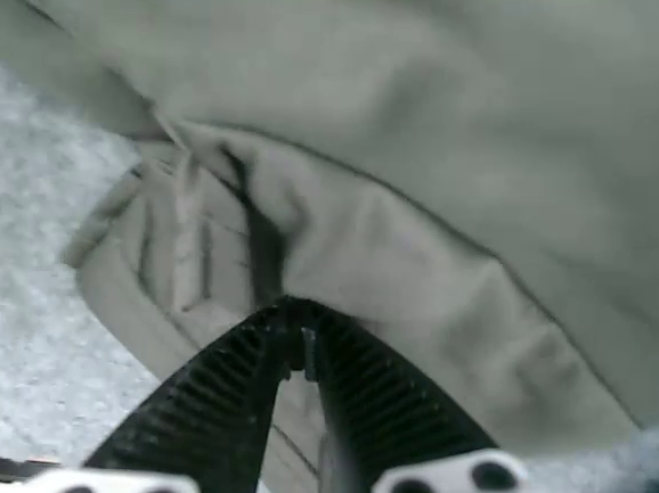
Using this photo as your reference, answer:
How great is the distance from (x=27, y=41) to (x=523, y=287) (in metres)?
0.12

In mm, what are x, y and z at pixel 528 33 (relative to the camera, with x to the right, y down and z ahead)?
(37, -40, 96)

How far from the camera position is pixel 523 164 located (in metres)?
0.11

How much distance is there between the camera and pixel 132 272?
0.13 meters

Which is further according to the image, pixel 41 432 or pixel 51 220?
pixel 41 432

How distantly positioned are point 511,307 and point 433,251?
25 millimetres

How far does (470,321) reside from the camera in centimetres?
12.9

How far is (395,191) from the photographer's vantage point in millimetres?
116

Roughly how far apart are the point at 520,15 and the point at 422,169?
0.113ft

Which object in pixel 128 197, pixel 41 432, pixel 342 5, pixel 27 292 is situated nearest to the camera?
pixel 342 5

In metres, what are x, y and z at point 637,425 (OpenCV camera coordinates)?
(0.083, 0.048, 0.140)

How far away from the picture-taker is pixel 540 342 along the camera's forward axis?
132mm

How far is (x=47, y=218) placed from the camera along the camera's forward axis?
0.434ft

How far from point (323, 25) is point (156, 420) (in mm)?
78

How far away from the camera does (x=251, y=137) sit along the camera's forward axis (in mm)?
110

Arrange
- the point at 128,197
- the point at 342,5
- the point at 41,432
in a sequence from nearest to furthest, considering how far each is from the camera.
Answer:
the point at 342,5 < the point at 128,197 < the point at 41,432

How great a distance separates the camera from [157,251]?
125 millimetres

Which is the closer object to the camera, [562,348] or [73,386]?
[562,348]

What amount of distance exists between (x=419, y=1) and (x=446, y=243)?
0.05 m

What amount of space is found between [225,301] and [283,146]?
0.04m

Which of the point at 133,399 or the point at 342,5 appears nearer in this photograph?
the point at 342,5

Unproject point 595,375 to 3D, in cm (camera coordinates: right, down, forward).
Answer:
(6.9, 3.4, 13.6)

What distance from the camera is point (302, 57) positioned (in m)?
0.10
